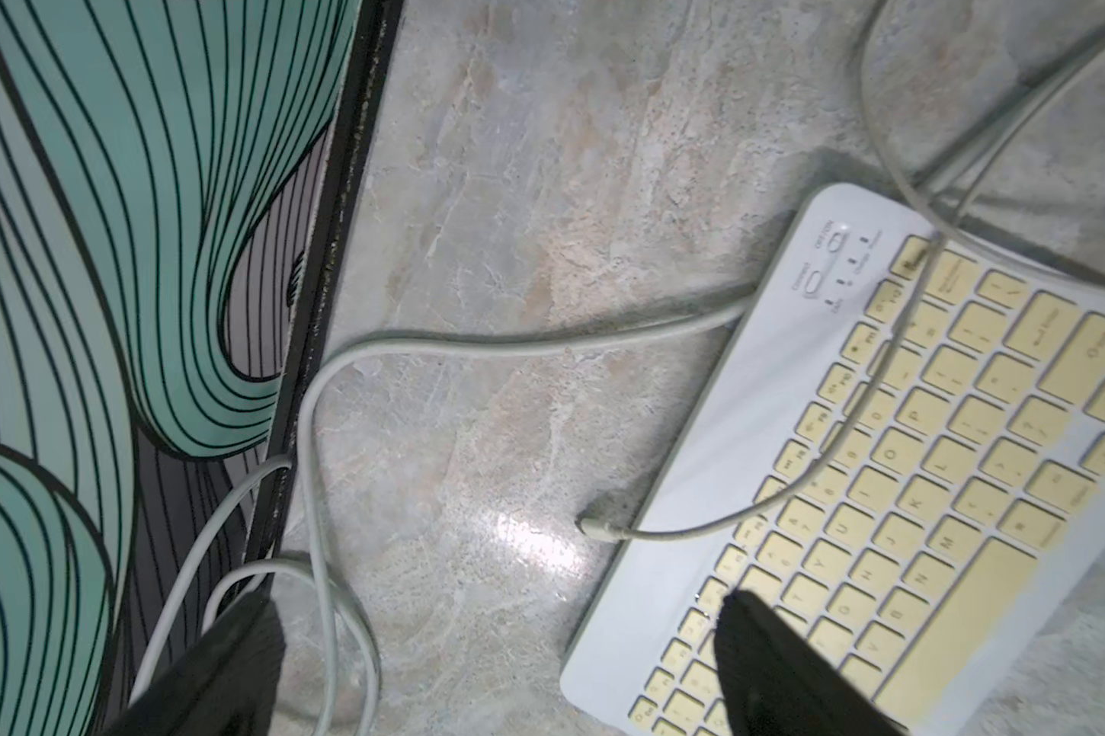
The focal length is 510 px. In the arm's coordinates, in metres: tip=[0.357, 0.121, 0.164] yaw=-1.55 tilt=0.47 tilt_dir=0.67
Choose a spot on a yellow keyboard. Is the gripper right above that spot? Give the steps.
Yellow keyboard: pixel (1048, 396)
Spot straight below the gripper: (593, 402)
Gap right in the picture ≈ 0.172 m
Gap up in the picture ≈ 0.015 m
Picture right, in the arm's axes = (cos(yaw), sin(yaw)) = (cos(-1.55), sin(-1.55)) = (0.021, -1.000)
Picture up, in the arm's axes = (-sin(yaw), cos(yaw)) = (1.000, 0.021)
Move = gap right * picture right + gap up * picture up = 0.172 * (0.021, -1.000) + 0.015 * (1.000, 0.021) = (0.019, -0.172) m
Goal = tip + move = (0.357, 0.121) + (0.019, -0.172) = (0.376, -0.051) m
Length of the move = sqrt(0.019^2 + (-0.172)^2) = 0.173 m
Lined up (within 0.02 m)? 0.173 >= 0.02, so no
